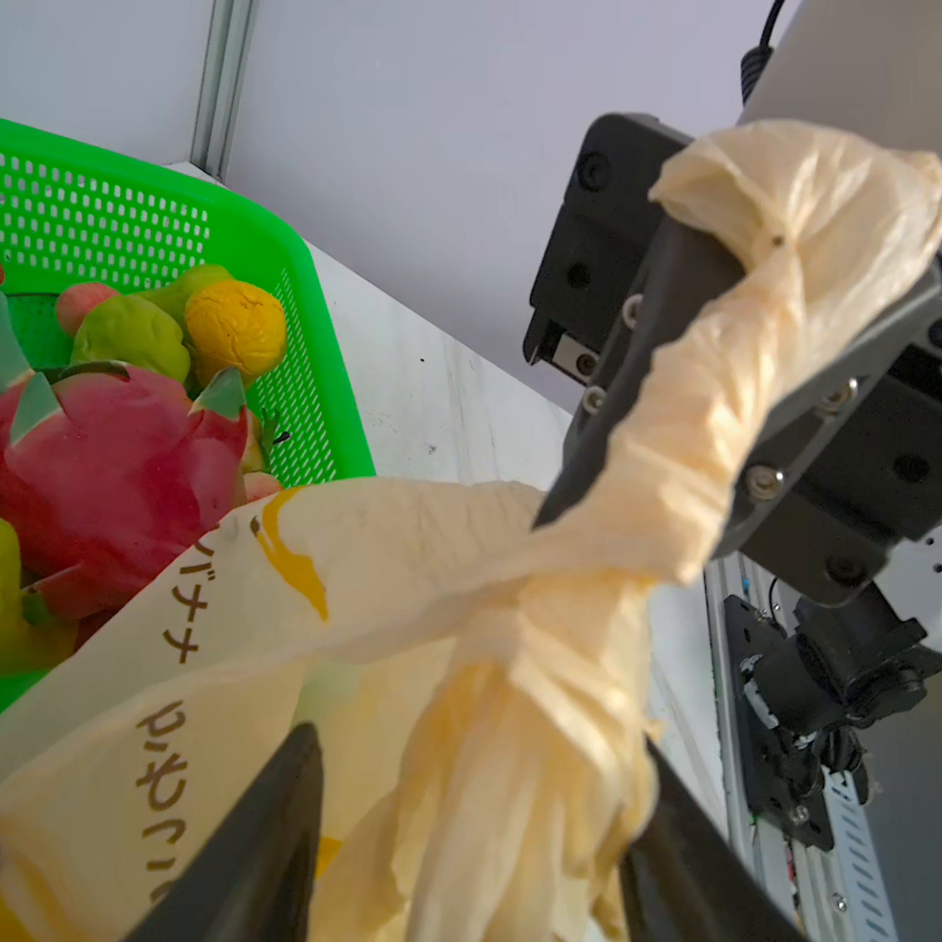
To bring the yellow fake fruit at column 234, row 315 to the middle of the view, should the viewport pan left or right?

Left

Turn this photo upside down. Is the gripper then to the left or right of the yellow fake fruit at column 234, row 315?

Left

